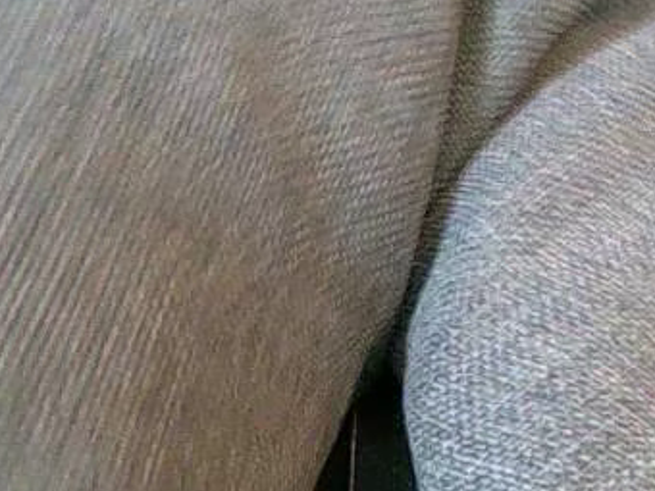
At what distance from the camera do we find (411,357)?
3.08 inches

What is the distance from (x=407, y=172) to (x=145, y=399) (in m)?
0.038

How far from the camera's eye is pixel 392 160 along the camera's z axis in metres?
0.083

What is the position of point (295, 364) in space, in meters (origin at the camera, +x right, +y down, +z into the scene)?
(-0.003, 0.011, 0.073)

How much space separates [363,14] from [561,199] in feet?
0.093

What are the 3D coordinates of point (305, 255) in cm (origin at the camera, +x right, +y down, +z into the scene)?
(-0.2, 0.1, 7.5)

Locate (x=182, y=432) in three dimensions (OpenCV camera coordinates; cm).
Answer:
(-1.2, 1.5, 6.2)

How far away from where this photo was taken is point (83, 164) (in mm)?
63

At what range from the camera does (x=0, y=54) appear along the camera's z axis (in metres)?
0.066

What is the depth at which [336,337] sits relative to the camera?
0.078 m

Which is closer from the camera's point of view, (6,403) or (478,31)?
(6,403)

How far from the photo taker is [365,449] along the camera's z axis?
7.2 centimetres

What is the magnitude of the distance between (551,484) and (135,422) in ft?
0.110

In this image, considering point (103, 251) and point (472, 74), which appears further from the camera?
point (472, 74)

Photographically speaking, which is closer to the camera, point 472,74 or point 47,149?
point 47,149

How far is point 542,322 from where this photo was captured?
7.1 cm

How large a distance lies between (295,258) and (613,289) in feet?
0.099

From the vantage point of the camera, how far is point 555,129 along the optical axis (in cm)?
8.5

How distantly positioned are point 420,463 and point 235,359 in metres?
0.019

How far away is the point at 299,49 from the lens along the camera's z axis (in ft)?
0.253
